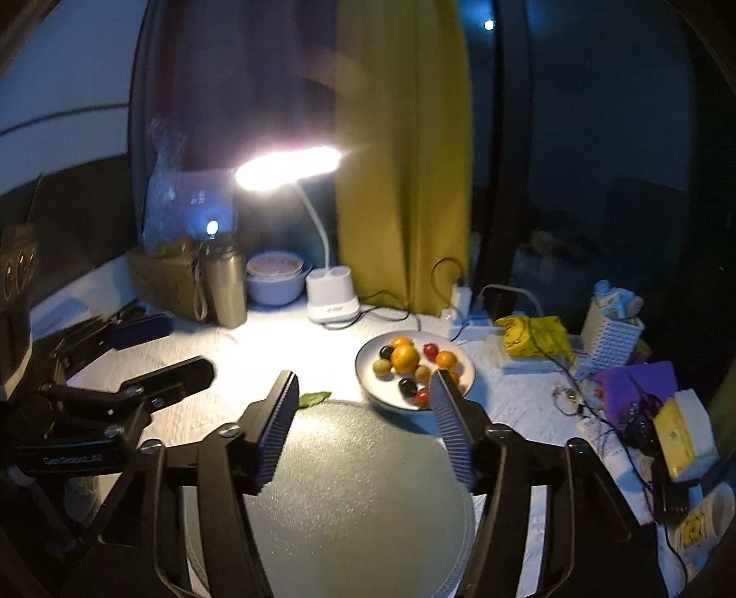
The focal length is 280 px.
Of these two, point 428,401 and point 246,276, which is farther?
point 246,276

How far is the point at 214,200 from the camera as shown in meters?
0.55

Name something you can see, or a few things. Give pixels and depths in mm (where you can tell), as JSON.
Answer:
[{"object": "white basket", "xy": [610, 336]}, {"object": "white bowl", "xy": [367, 364], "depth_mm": 426}, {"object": "round grey-green mat", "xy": [350, 483], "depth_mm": 260}, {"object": "yellow bag", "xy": [534, 341], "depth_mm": 393}, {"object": "green leaf", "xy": [314, 398], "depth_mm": 373}]

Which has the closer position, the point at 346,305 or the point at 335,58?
the point at 335,58

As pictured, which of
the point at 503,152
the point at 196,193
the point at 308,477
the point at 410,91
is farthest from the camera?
the point at 196,193

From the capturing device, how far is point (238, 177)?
36.0cm

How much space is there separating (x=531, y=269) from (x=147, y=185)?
0.88 m

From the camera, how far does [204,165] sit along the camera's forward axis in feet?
1.75

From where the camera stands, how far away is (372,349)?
1.475 ft

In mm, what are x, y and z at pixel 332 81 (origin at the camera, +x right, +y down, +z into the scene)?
(-60, -402, 405)

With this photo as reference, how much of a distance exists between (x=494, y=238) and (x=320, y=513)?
0.54 meters

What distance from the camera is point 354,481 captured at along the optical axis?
0.862 ft

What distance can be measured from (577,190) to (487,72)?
0.30 m

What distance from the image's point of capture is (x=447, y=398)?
3.76 inches

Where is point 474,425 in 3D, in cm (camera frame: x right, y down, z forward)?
(3.4, 3.9, 7.8)

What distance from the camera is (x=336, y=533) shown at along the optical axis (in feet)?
0.68

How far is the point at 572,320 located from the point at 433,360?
1.509 feet

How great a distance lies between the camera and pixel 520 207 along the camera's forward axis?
47.8 cm
